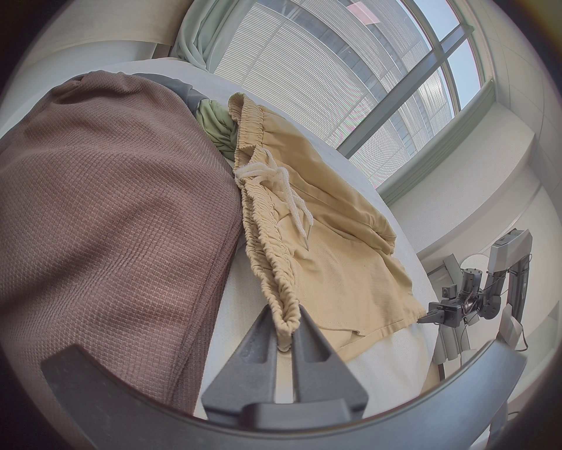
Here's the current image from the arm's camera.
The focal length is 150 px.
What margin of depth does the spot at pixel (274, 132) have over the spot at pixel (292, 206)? 1.0 inches
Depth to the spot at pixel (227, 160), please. 7.9 inches
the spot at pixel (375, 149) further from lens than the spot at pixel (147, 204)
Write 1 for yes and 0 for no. 1
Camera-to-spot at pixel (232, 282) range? 4.3 inches
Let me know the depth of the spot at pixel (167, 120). 4.3 inches
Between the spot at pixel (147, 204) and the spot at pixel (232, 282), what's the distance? 3.1 inches
